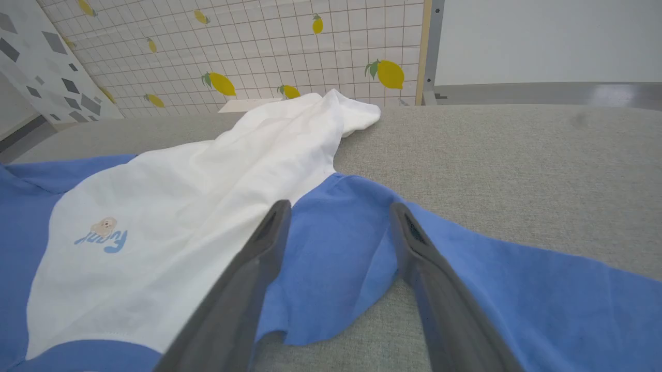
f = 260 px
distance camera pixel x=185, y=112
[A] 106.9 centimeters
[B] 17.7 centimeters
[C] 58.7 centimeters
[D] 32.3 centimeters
A
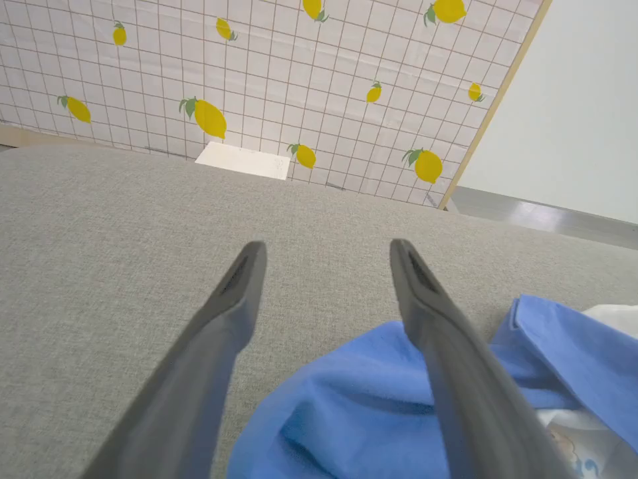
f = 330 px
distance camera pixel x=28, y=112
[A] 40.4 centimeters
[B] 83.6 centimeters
B
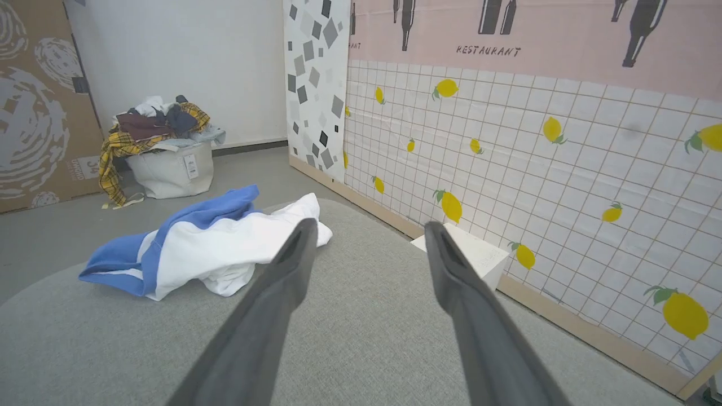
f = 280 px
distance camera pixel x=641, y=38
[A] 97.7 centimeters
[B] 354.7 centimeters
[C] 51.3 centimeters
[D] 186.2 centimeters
C
